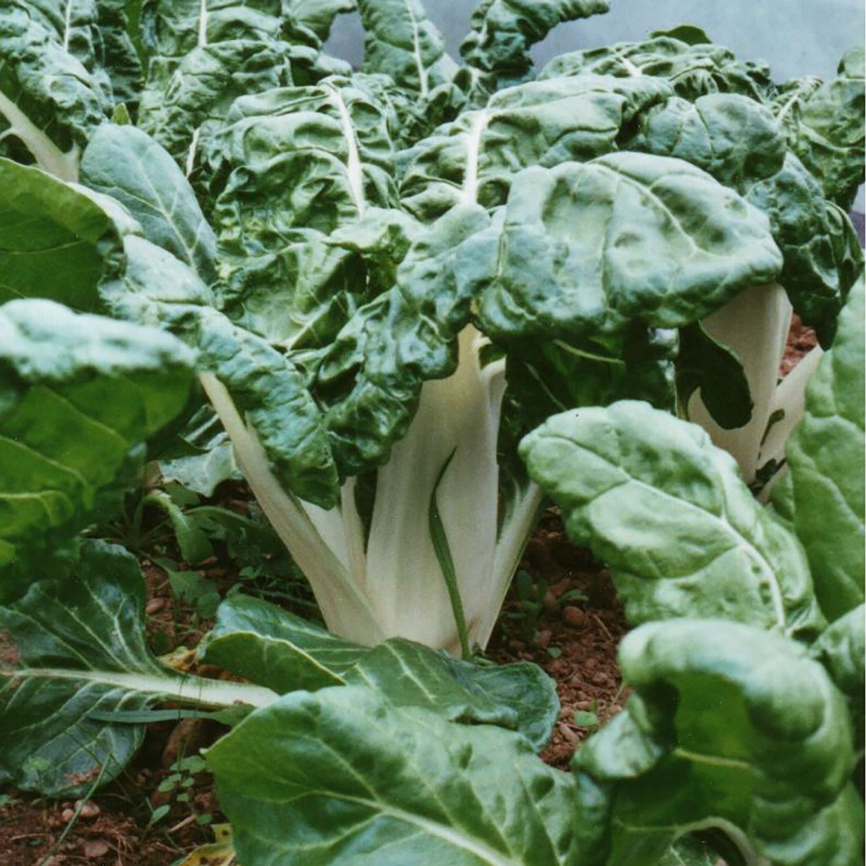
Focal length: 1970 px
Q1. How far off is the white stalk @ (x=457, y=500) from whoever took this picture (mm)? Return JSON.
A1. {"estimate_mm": 1253}

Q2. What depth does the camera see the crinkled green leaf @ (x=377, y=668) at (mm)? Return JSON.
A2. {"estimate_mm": 1150}

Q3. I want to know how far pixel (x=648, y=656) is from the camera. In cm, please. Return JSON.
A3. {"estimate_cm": 85.1}

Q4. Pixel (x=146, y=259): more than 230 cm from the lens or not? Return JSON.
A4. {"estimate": false}

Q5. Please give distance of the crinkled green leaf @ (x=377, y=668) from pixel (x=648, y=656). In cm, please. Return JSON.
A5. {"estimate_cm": 32.7}

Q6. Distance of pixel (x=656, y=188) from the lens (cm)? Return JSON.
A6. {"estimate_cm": 110.0}

